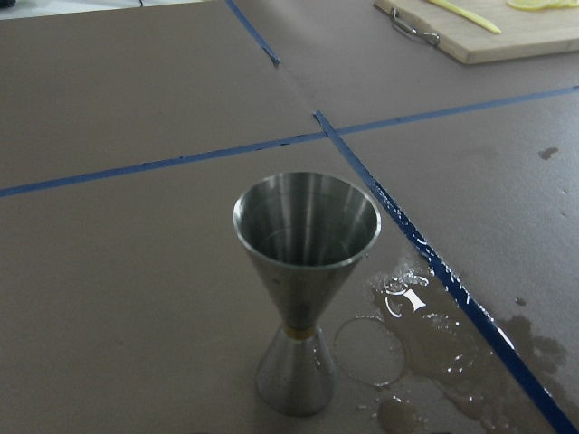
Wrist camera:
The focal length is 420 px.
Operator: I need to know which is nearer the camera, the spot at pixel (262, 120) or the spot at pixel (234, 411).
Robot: The spot at pixel (234, 411).
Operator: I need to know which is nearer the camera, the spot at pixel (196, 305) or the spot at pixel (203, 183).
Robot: The spot at pixel (196, 305).
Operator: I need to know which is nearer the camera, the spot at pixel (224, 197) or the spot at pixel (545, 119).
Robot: The spot at pixel (224, 197).
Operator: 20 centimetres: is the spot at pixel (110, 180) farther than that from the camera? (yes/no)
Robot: Yes.
